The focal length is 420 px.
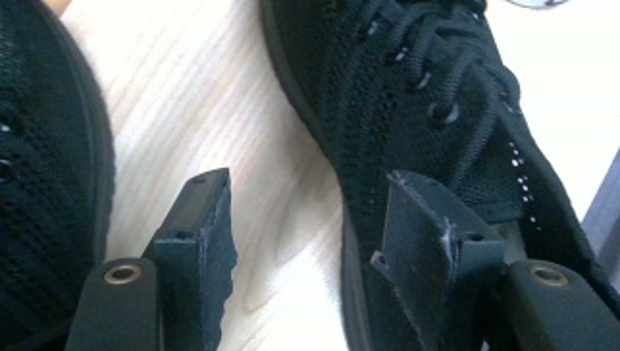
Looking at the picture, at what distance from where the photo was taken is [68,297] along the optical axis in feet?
0.431

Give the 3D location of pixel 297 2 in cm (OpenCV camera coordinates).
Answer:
(-0.6, -7.6, 18.7)

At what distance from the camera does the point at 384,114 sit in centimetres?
14.3

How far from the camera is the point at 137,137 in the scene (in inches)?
8.35

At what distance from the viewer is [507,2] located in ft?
0.821

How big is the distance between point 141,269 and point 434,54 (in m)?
0.106

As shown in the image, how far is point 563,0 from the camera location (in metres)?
0.248

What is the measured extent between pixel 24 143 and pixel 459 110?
144 millimetres

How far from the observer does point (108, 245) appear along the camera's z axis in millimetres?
201

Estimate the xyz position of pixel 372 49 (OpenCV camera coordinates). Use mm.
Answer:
(22, -44, 152)

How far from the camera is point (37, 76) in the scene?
16.0cm

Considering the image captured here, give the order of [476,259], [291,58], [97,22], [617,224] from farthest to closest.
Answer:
[617,224] > [97,22] > [291,58] > [476,259]

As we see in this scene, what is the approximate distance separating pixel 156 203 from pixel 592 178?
0.763ft

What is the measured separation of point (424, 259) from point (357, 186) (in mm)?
73

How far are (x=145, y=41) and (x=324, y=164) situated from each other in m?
0.117

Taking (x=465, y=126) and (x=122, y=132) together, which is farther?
(x=122, y=132)

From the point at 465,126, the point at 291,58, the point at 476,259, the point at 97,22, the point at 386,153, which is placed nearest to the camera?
the point at 476,259

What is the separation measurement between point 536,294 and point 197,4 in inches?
8.60

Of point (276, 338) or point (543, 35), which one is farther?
point (543, 35)

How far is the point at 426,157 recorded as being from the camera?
13.0 cm

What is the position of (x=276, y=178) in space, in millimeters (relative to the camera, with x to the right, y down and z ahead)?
(-18, 2, 218)

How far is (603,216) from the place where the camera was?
11.06 inches

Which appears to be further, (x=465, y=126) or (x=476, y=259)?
(x=465, y=126)
